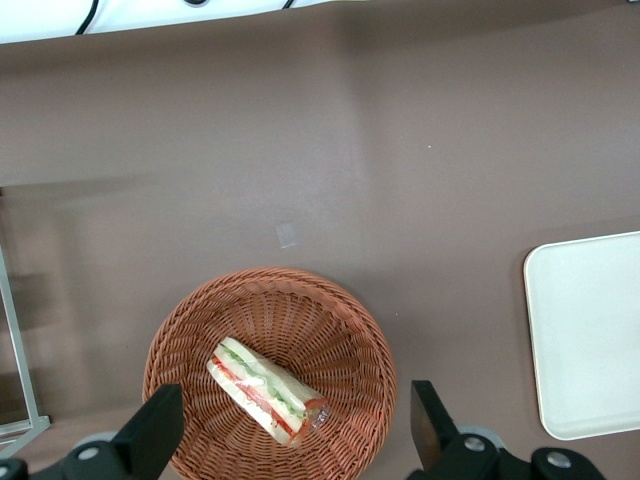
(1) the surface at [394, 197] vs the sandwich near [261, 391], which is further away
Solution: The surface at [394, 197] is further.
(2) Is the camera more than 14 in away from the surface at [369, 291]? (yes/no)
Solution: yes
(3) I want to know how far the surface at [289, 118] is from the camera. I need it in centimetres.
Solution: Looks like 50.4 cm.
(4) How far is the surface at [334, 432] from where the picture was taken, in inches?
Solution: About 19.9 in.
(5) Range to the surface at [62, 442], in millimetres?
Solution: Roughly 509 mm from the viewpoint.
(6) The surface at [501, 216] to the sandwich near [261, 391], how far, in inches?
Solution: Close to 14.7 in.
